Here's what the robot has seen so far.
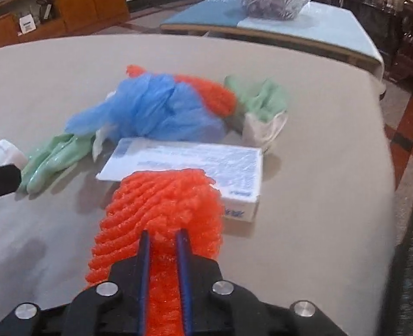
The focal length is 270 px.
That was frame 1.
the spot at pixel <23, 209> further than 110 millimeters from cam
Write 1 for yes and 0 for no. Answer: 1
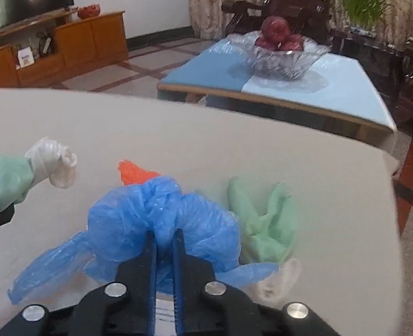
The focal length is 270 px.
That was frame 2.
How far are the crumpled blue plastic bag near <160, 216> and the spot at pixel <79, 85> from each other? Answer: 2481 millimeters.
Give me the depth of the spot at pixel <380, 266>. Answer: 223 millimeters.
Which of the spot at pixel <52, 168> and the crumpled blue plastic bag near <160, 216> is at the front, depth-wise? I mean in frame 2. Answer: The crumpled blue plastic bag near <160, 216>.
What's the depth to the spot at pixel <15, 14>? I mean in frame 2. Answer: 1784 millimeters.
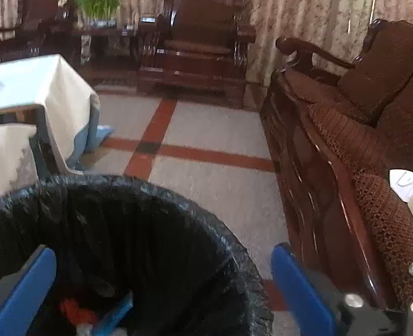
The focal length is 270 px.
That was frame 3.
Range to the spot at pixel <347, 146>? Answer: 843 millimeters.
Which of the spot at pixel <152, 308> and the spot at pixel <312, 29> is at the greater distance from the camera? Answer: The spot at pixel <312, 29>.
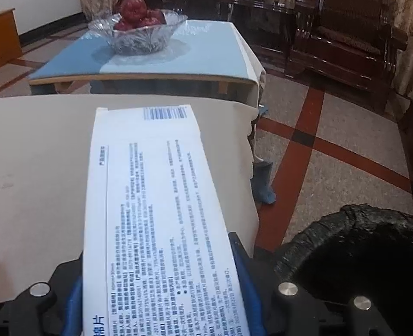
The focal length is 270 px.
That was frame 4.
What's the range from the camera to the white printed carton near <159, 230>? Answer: 93 millimeters.
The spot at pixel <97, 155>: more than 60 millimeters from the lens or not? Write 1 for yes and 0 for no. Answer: 1
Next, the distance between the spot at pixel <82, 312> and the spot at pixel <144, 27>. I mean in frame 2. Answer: 3742 millimeters.
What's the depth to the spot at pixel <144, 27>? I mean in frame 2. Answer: 3165 millimeters.
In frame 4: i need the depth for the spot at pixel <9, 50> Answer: 2090 millimeters.
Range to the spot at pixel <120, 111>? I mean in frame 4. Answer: 132 millimeters.
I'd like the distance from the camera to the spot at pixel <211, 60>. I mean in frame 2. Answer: 770 millimeters.
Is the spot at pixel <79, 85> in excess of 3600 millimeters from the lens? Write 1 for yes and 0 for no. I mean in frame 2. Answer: 0
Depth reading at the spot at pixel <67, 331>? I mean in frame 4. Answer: 57 millimeters.
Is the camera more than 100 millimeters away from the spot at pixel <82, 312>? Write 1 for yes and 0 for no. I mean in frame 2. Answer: 0
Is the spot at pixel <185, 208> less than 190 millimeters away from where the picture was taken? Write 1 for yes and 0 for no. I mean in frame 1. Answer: 1
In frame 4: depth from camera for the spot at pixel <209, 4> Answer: 2101 millimeters.
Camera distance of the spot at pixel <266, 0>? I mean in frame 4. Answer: 1758 millimeters.
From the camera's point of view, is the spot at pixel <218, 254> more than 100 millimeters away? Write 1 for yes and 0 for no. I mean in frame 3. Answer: 1
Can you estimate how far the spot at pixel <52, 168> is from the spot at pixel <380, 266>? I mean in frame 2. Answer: 319 millimeters.
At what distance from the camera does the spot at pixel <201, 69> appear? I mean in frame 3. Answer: 1808 millimeters.
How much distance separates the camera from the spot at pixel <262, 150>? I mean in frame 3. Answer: 1496 millimeters.
